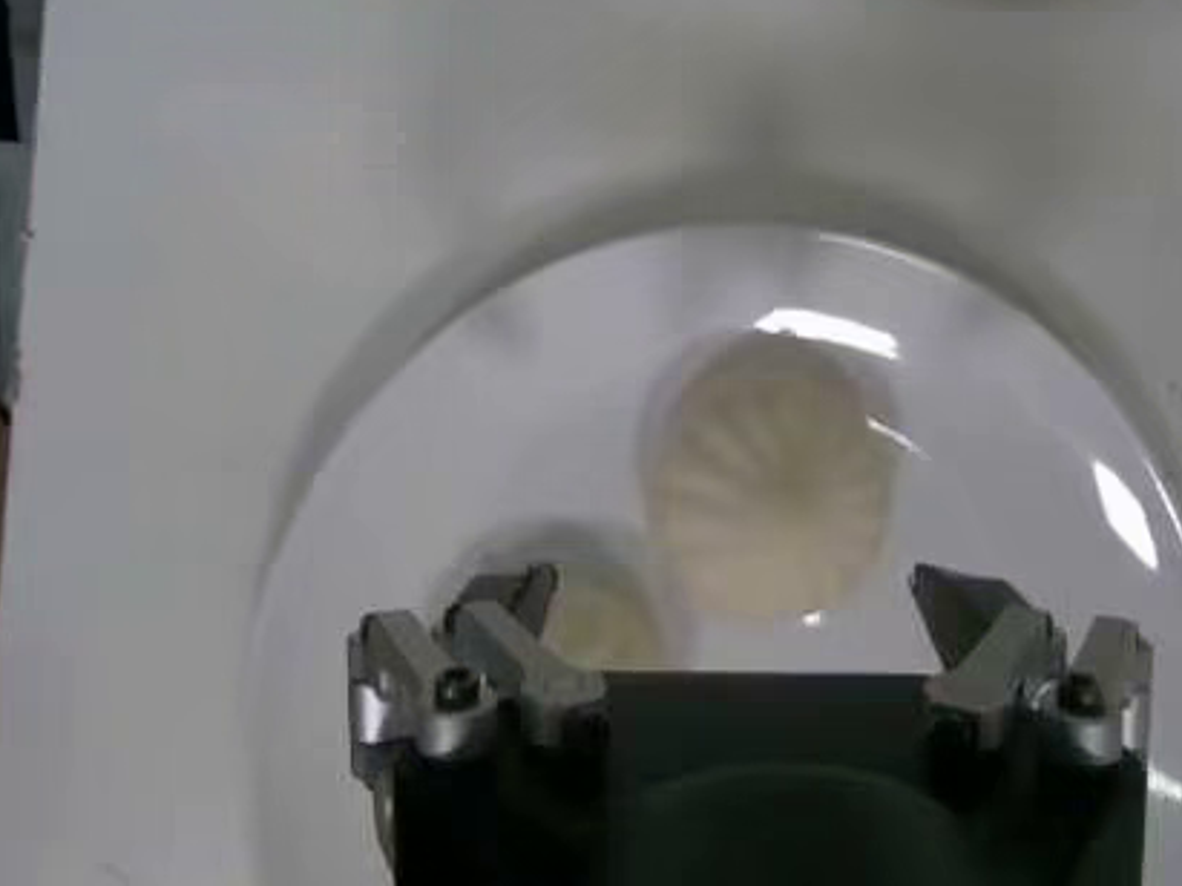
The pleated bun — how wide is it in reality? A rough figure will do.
Somewhere near 8 cm.
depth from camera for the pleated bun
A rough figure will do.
About 31 cm from the camera.
